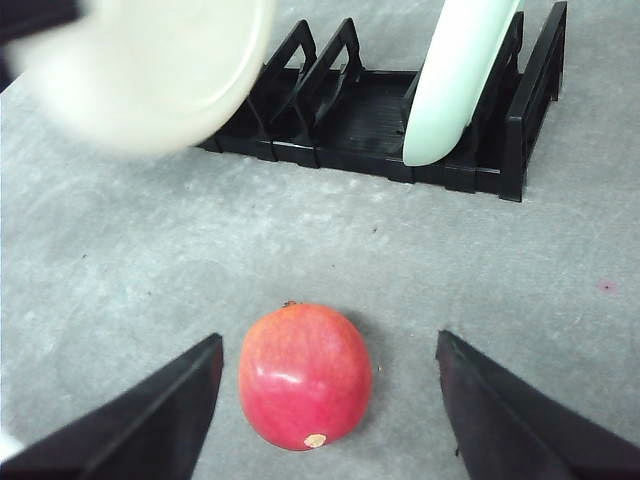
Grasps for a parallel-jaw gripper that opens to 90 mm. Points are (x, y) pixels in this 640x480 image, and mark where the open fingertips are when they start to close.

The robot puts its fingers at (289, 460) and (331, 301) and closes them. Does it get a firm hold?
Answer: Yes

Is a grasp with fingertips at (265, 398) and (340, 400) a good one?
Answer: No

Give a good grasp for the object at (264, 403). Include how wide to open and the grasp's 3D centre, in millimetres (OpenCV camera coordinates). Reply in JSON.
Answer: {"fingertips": [[253, 444], [353, 312]], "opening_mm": 90, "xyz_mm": [-13, 77, 256]}

